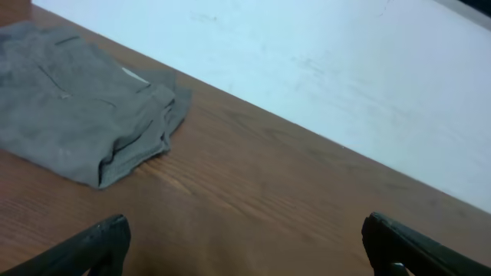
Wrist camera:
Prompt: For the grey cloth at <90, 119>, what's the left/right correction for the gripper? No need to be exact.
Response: Approximately 0.20 m to the left.

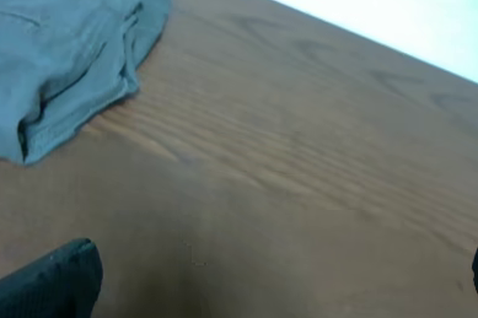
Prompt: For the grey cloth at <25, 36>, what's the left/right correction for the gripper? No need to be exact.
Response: Approximately 0.21 m to the left.

